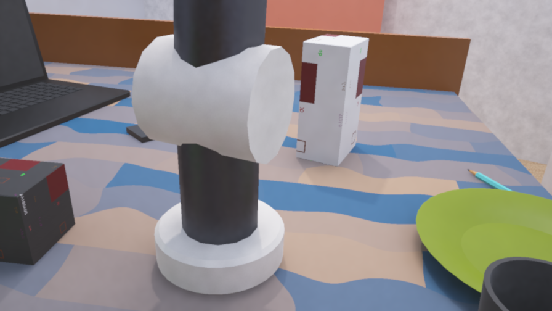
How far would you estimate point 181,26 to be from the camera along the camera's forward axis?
0.29 metres

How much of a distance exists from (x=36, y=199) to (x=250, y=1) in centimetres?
25.3

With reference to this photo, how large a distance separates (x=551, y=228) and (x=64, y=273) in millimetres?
487

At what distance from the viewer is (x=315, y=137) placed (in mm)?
583

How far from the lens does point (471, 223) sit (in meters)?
0.45

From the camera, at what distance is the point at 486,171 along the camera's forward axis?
59.1 cm

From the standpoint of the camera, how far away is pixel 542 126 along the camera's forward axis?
246.5 centimetres

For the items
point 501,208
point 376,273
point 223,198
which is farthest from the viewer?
point 501,208

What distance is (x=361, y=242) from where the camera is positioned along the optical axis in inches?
16.63

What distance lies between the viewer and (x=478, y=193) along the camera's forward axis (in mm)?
486

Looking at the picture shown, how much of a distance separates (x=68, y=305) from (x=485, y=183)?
50.5 cm

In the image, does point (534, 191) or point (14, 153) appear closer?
point (534, 191)

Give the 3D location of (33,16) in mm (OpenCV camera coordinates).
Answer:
(-627, -359, 1076)

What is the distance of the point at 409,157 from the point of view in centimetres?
62.5

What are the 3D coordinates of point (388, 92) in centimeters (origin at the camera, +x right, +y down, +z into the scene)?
(26.2, -14.7, 97.0)

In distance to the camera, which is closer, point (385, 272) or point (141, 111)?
point (141, 111)

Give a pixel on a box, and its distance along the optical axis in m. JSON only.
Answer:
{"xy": [330, 97], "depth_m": 0.552}

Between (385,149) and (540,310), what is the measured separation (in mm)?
419
